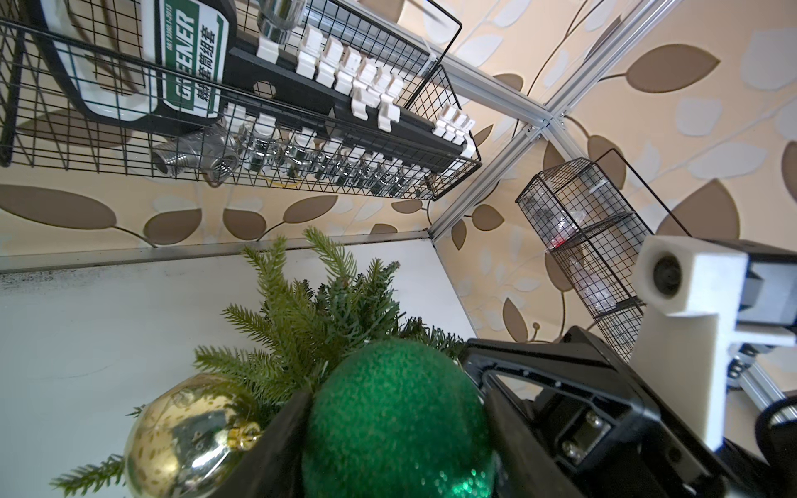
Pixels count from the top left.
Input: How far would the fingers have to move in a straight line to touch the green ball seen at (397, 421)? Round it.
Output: Around 3 cm, I'd say.
